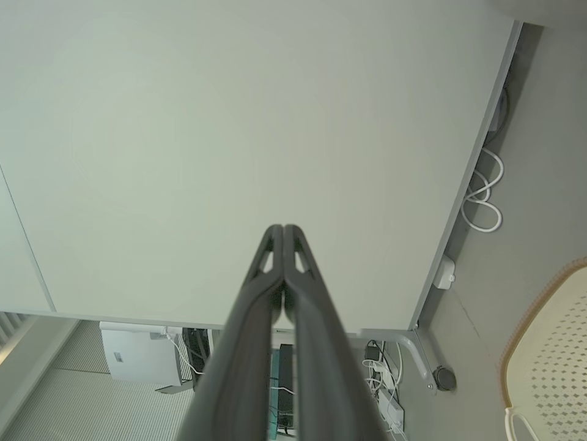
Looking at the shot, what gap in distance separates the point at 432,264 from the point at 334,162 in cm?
42.7

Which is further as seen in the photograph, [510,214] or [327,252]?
[327,252]

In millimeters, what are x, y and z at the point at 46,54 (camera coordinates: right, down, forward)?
(-514, -345, 582)

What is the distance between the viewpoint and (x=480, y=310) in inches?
29.78

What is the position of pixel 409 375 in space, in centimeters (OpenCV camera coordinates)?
(44.1, 59.1, 113.7)

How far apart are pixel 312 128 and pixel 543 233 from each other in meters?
0.516

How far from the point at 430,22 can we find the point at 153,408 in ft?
8.814

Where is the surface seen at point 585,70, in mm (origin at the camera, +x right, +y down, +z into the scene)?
(512, -262, 503)

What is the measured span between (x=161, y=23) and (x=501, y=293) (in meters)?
0.930

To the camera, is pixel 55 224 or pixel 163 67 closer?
pixel 163 67

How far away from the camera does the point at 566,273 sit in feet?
1.200

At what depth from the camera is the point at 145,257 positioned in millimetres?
841

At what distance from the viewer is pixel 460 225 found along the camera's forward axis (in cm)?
86.2

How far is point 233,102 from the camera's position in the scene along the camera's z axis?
2.101ft

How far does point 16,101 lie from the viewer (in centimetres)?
62.6

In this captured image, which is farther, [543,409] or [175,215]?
[175,215]

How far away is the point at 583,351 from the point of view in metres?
0.435

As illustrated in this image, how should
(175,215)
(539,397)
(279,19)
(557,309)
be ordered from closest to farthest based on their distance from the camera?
1. (557,309)
2. (539,397)
3. (279,19)
4. (175,215)

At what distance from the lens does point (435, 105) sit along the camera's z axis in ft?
2.122

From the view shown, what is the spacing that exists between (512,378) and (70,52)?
1.001 meters

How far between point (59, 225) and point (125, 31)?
54.0 centimetres

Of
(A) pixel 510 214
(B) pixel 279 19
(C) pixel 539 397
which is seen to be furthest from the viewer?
(A) pixel 510 214

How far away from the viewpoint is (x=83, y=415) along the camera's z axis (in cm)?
204.9
